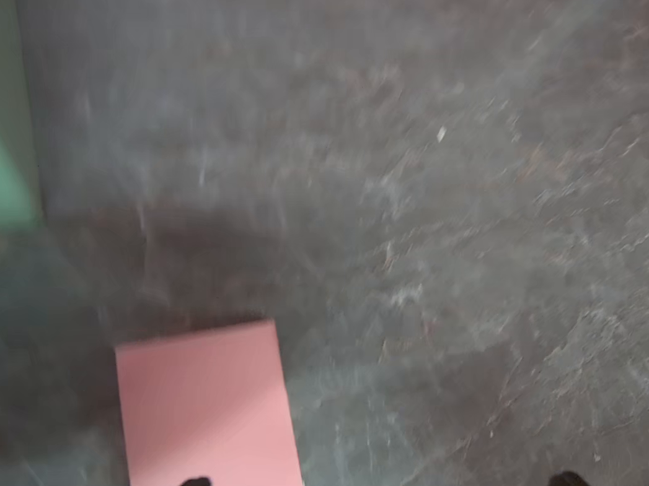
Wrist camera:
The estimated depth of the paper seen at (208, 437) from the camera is 20 centimeters.
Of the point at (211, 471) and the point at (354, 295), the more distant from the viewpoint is the point at (354, 295).
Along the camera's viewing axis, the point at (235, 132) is 25 centimeters out.
